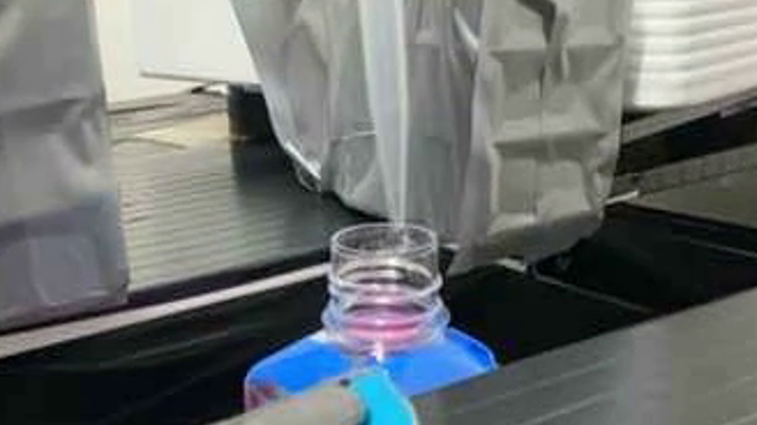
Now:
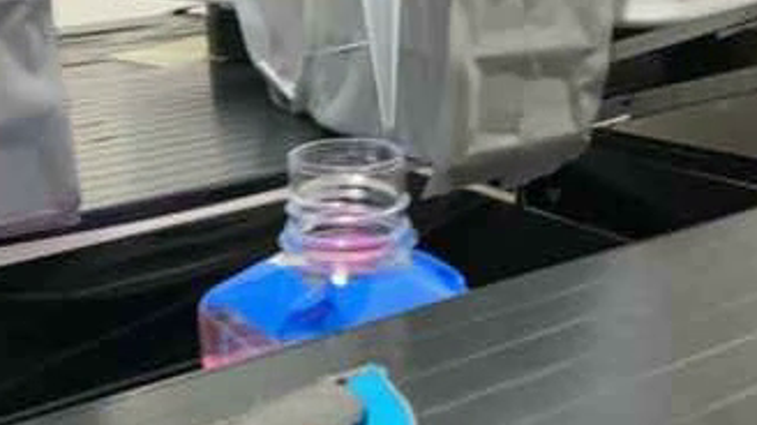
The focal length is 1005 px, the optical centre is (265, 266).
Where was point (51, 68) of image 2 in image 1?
[104, 159]
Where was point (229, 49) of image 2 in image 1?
[252, 130]
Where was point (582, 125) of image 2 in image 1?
[596, 204]
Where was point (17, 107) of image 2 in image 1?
[72, 197]
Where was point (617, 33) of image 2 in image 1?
[626, 117]
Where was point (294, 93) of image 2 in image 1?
[320, 174]
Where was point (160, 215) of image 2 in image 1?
[200, 294]
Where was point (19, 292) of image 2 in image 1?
[49, 363]
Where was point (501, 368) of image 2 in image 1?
out of view
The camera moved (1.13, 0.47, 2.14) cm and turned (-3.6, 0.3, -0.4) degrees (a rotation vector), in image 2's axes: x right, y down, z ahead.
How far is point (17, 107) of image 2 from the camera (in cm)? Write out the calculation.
Same point in image 1: (72, 197)
Lens distortion: small
Without the rotation = (72, 197) rotated by (3.6, -0.3, 0.4) degrees = (66, 132)
Disparity in x = 66 - 17 = 49 px
Pixels from centre = 66 - 265 = -199 px
Depth = (focal length · move right - pixels from centre · move ahead) / disparity = (1005 · 1.13 - (-199) · 2.14) / 49 = (1135.65 - (-425.86)) / 49 = 1561.51 / 49 = 31.9 cm
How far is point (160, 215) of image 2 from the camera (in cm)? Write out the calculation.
Same point in image 1: (200, 294)
Lens distortion: small
Without the rotation = (200, 294) rotated by (3.6, -0.3, 0.4) degrees = (195, 230)
Disparity in x = 195 - 160 = 35 px
Pixels from centre = 195 - 265 = -70 px
Depth = (focal length · move right - pixels from centre · move ahead) / disparity = (1005 · 1.13 - (-70) · 2.14) / 35 = (1135.65 - (-149.8)) / 35 = 1285.45 / 35 = 36.7 cm
